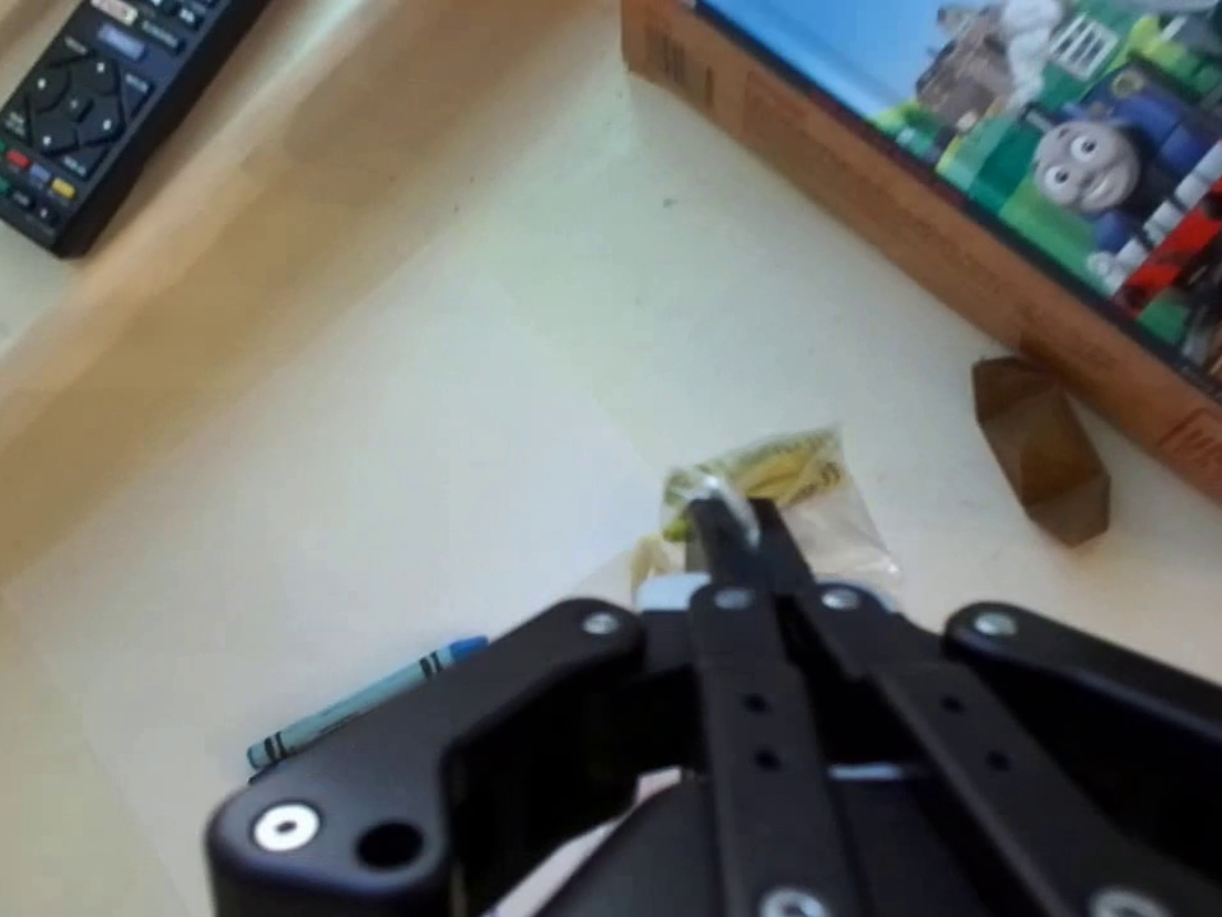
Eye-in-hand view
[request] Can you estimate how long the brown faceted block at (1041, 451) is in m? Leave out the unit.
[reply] 0.063
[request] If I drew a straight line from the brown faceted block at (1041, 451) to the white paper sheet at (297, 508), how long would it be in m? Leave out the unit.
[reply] 0.253
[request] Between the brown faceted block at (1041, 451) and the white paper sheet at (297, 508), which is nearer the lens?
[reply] brown faceted block
